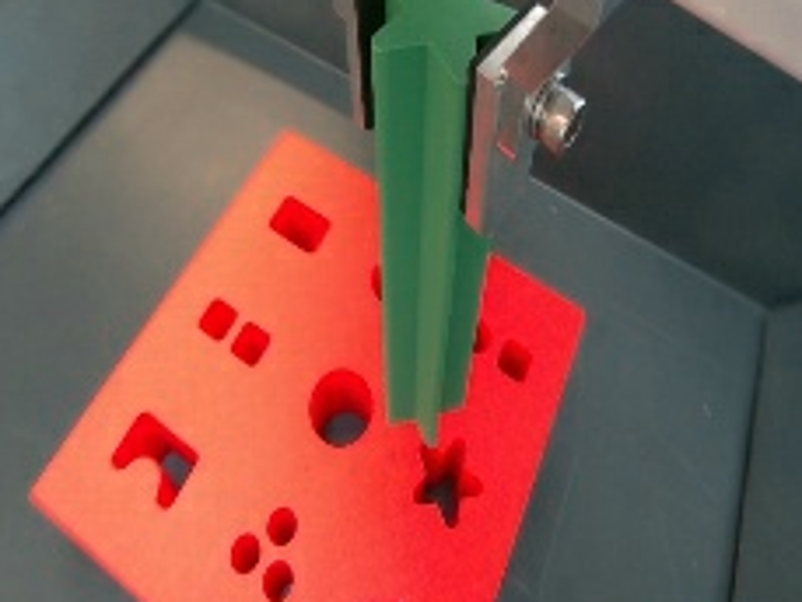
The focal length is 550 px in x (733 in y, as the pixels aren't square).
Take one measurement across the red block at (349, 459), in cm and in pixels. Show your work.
Physical span ≈ 23.0 cm
Opposite edges: (150, 322), (507, 569)
Span in the image = √((507 - 150)² + (569 - 322)²) = 434 px
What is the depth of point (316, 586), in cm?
27.1
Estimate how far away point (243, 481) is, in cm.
29.1
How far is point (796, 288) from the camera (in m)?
0.388
